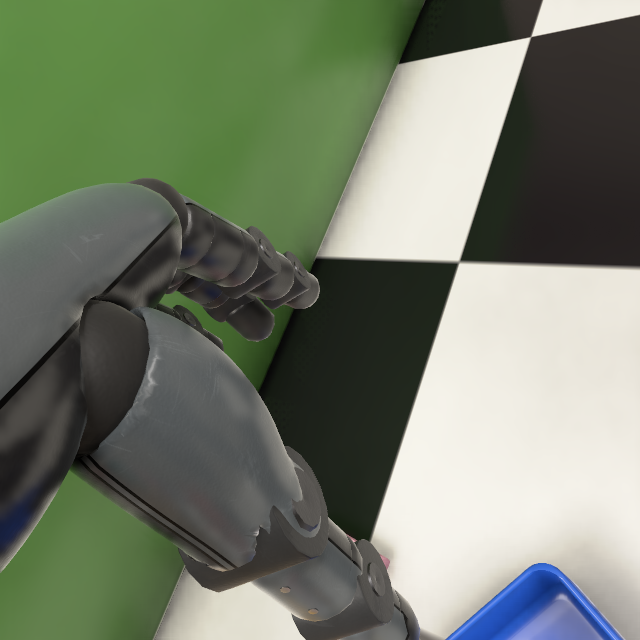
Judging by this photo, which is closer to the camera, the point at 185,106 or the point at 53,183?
the point at 53,183

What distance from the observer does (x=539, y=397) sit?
324mm

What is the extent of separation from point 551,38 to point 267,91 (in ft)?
0.823

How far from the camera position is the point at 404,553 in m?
0.319

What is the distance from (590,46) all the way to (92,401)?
0.493 meters

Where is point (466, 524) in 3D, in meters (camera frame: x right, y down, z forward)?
(0.082, 0.115, 0.310)

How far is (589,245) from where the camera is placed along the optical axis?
0.356 m

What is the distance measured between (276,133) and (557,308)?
0.777 feet

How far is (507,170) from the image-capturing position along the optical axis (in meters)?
0.420

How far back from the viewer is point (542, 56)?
46.0cm

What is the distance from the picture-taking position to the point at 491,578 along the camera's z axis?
0.954 ft

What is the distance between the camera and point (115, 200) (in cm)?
10.9

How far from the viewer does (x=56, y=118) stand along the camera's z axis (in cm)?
28.5

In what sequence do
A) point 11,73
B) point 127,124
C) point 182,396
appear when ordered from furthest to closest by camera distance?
1. point 127,124
2. point 11,73
3. point 182,396

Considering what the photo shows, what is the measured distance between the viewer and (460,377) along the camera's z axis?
355 millimetres

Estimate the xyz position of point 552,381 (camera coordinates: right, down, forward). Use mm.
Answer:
(137, 36, 325)

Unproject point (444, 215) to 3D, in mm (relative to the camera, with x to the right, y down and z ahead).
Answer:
(97, -81, 429)

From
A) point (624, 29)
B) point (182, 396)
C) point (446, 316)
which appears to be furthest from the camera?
point (624, 29)

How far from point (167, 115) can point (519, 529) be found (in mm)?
313

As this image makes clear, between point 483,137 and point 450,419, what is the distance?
24.0 centimetres

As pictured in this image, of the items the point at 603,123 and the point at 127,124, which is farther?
the point at 603,123

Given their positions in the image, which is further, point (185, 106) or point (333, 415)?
point (333, 415)

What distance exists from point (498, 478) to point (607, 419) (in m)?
0.067
